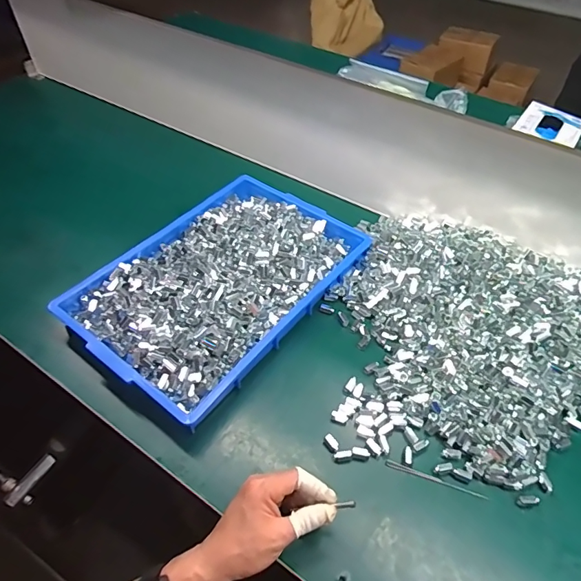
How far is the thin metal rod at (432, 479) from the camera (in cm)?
52.1
